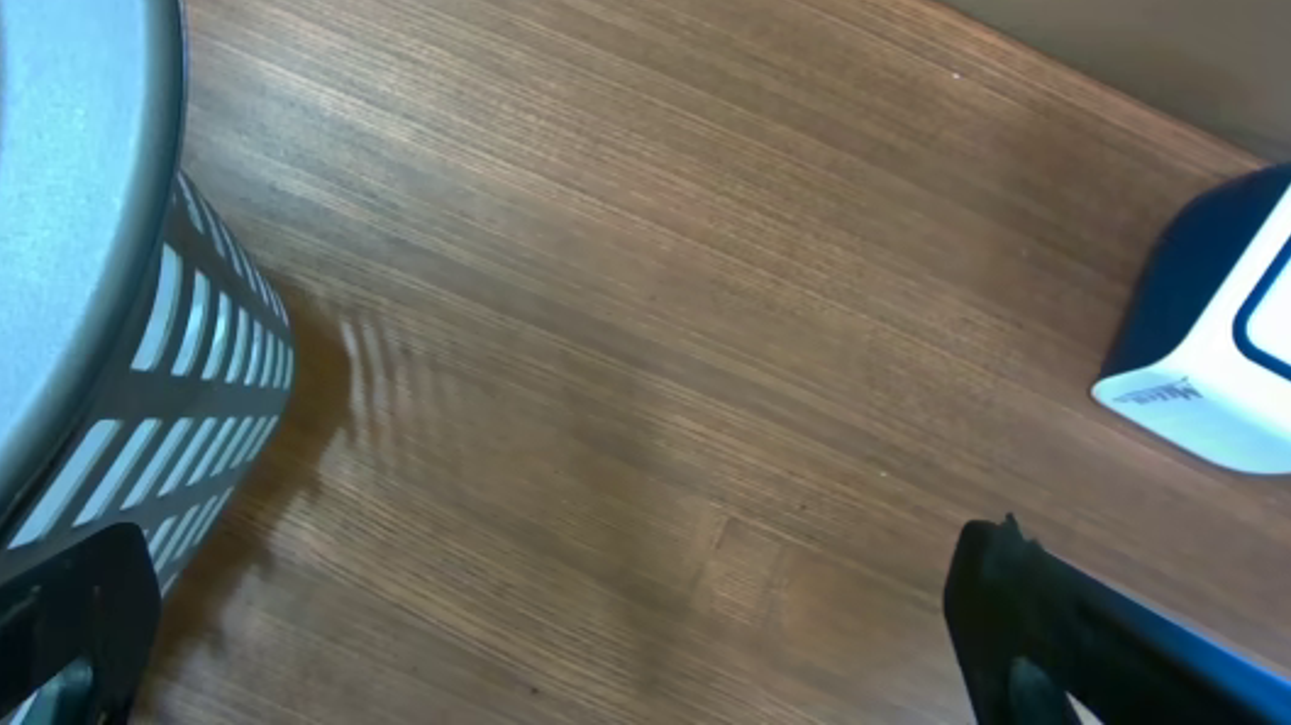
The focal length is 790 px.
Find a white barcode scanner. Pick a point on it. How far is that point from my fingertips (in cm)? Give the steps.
Where the fingertips would meet: pixel (546, 567), depth ≈ 9.5 cm
White barcode scanner: pixel (1219, 372), depth ≈ 32.1 cm
Ahead = object depth − fingertip depth = 32.1 − 9.5 = 22.6 cm
Right of the fingertips ≈ 27.4 cm
Down from the fingertips ≈ 0.1 cm
Distance = √(ahead² + right² + down²) = √(22.6² + 27.4² + 0.1²) = 35.5 cm
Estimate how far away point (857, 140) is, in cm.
39.4
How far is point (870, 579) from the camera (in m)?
0.356
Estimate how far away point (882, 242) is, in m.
0.385
